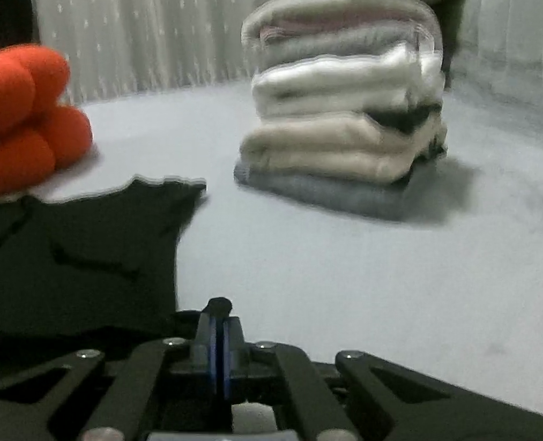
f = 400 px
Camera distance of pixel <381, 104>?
0.327 m.
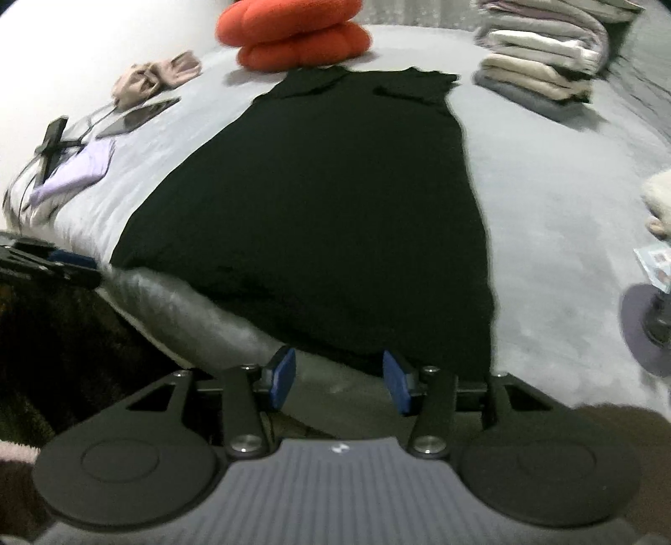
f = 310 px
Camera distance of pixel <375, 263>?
0.212 m.
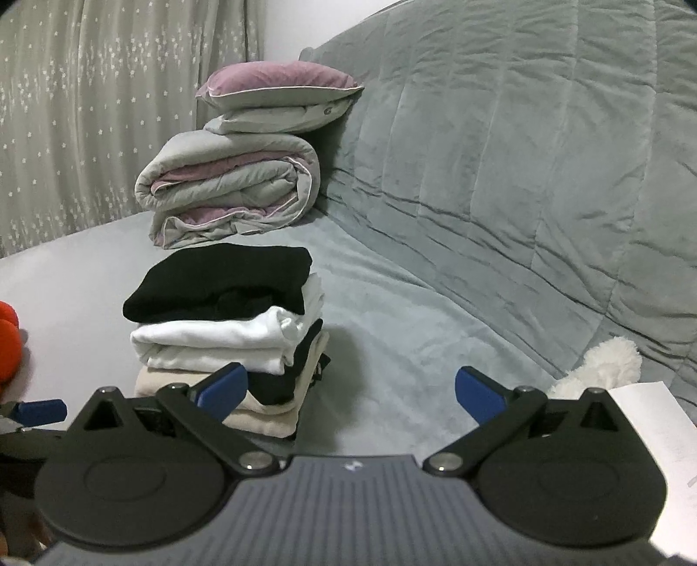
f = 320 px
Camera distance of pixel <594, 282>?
0.325 m.
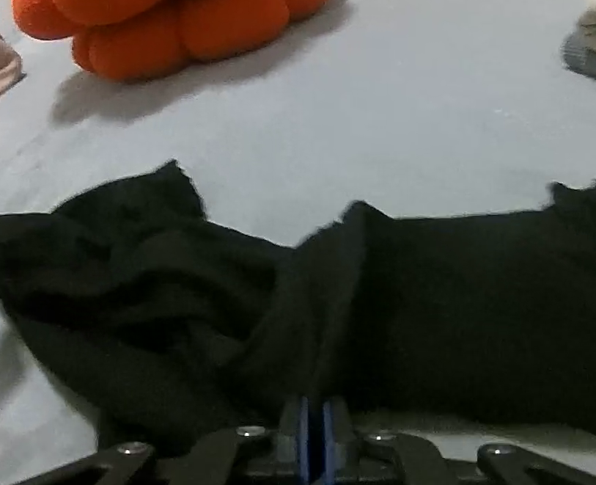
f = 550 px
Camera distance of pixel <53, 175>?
0.494 m.
